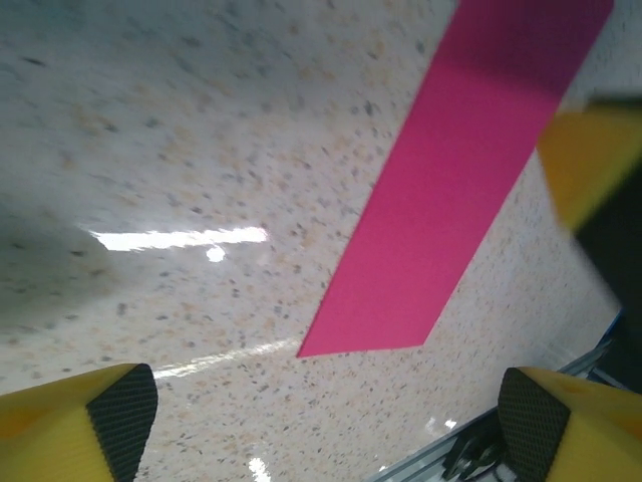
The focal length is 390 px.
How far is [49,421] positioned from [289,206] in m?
0.08

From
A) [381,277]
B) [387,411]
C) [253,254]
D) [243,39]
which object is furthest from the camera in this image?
[387,411]

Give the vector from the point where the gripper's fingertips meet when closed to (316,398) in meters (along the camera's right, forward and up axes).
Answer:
(-0.004, 0.102, -0.044)

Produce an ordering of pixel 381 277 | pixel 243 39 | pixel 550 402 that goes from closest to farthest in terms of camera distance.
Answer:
pixel 550 402
pixel 243 39
pixel 381 277

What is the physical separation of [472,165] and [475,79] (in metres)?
0.04

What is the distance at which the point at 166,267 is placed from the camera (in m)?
0.11

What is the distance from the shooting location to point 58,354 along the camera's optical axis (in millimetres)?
107

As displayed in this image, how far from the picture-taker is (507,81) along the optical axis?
161mm

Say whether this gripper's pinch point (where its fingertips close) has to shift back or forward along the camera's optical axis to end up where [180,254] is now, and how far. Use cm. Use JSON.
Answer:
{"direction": "forward", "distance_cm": 2.1}

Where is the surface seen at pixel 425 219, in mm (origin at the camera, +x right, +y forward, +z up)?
(47, 174, 9)

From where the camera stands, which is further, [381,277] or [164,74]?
[381,277]

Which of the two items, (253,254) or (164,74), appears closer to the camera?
(164,74)

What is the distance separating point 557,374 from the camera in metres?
0.08

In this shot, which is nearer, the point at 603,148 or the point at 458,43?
the point at 603,148

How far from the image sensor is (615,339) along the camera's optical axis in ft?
1.98

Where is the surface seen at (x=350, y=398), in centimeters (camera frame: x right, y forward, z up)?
(1.6, 21.5, -8.7)

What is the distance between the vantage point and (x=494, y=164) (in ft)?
0.61

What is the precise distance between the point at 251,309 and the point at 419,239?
0.278ft

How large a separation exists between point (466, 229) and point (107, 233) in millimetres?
164

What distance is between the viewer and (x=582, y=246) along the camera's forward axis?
108 millimetres

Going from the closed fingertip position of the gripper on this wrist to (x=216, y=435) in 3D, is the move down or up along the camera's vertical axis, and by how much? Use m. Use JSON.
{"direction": "down", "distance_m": 0.048}

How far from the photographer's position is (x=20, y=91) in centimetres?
7.6

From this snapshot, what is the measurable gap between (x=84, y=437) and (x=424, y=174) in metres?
0.14

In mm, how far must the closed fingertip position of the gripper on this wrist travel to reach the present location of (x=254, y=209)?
56

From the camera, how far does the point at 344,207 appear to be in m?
0.14

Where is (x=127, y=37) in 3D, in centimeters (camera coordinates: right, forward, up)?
(-4.1, 8.2, 4.3)
